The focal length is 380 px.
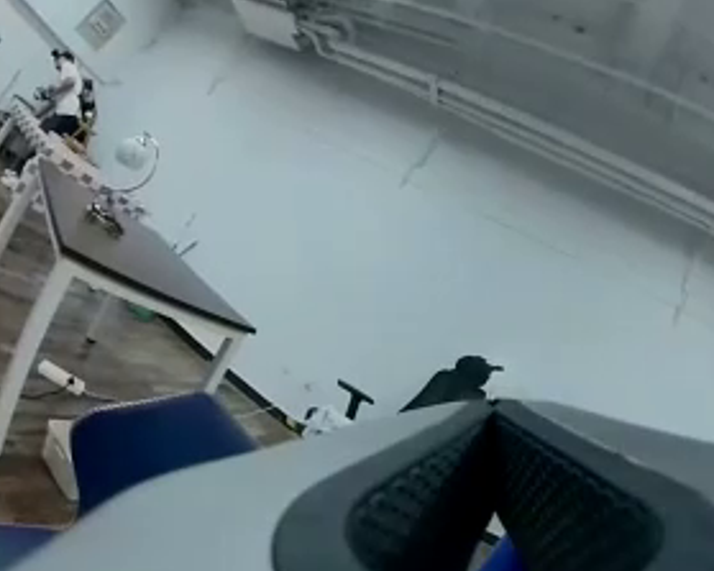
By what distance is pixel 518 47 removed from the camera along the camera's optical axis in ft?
8.726

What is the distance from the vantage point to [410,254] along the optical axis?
3040mm

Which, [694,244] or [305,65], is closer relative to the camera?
[694,244]

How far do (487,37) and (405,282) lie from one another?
223.8 centimetres

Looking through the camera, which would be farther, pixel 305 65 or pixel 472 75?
pixel 305 65

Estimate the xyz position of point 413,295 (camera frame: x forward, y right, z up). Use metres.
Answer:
(2.952, 0.417, -0.082)

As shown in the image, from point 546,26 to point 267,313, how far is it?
3376mm

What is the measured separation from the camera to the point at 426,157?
322.5 cm

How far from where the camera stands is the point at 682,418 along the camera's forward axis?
210.0cm

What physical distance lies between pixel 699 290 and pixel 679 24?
214.5 centimetres

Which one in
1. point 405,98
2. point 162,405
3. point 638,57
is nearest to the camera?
point 162,405

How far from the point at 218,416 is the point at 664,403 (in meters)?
2.890

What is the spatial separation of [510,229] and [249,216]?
2286 mm

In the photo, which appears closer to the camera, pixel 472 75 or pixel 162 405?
pixel 162 405

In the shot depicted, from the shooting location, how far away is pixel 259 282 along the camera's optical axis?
3.366 metres

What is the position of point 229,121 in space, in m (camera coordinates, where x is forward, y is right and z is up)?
(3.958, -1.413, 1.649)

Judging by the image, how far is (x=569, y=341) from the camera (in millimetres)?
2515

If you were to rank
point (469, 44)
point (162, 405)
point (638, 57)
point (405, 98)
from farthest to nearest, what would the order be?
point (405, 98) > point (469, 44) > point (638, 57) > point (162, 405)

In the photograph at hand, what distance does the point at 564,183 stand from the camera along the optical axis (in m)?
2.813

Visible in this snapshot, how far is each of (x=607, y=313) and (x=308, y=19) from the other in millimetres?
3753

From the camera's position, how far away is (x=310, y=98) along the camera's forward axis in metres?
3.756

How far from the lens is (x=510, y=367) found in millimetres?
2606

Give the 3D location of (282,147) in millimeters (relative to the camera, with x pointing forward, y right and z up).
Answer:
(3671, -752, 1290)
